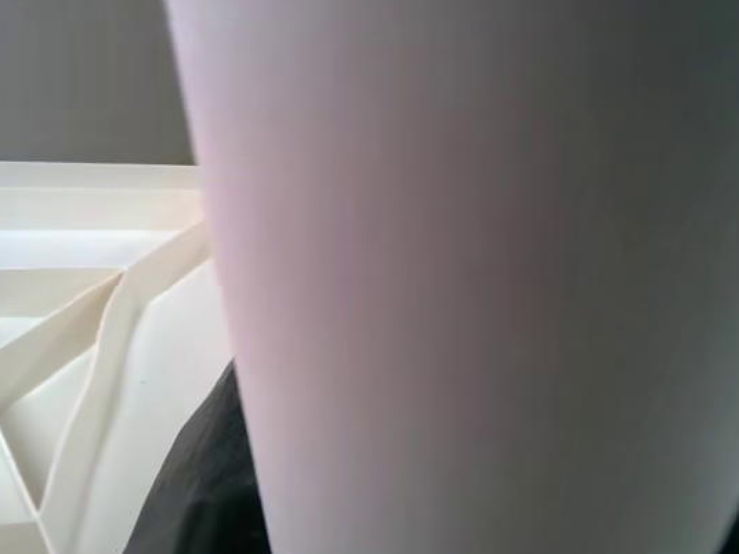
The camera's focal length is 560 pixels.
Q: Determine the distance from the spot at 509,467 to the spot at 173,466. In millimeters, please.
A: ~37 mm
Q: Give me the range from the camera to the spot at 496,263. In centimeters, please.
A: Estimated at 4.6 cm.
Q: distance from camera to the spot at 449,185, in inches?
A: Approximately 1.7 in.
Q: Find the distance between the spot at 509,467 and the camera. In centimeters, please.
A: Estimated at 5.5 cm.
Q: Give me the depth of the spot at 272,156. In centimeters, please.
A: That's 4.8 cm.
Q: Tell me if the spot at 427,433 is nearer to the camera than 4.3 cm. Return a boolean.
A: false
